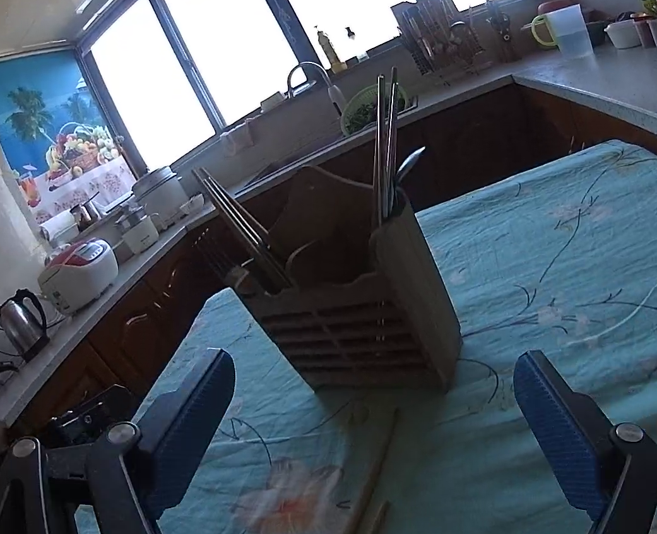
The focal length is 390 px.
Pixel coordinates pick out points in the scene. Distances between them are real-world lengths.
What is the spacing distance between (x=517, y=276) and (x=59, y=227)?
1.826 m

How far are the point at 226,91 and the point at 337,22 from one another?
26.97 inches

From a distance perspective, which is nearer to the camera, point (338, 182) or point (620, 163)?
point (338, 182)

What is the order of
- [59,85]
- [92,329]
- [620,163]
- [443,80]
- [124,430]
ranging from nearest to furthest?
[124,430] → [620,163] → [92,329] → [443,80] → [59,85]

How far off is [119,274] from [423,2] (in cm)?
161.4

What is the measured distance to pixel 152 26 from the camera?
1716 millimetres

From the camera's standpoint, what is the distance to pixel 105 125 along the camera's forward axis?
1.986 meters

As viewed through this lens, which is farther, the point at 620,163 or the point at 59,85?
the point at 59,85

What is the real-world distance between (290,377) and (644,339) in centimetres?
31.6

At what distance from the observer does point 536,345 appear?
0.248 m

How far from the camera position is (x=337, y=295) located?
0.252m

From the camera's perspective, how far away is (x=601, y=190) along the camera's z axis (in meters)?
0.349

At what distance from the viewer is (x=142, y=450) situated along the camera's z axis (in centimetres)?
7.1

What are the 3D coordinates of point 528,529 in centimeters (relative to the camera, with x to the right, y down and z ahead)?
(9.7, 13.7, 14.5)

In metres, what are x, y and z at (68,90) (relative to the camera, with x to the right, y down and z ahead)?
(-1.572, -0.990, 1.735)

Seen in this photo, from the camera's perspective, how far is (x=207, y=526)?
0.819 feet

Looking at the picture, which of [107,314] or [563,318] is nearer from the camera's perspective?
[563,318]

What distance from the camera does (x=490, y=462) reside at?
7.65 inches

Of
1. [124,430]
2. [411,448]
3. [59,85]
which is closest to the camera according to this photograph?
[124,430]

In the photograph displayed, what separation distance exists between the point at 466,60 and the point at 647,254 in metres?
1.345

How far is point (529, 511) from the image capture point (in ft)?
0.505

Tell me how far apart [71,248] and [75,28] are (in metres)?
1.633

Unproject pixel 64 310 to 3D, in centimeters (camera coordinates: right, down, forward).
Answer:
(-96.4, 16.8, 116.4)
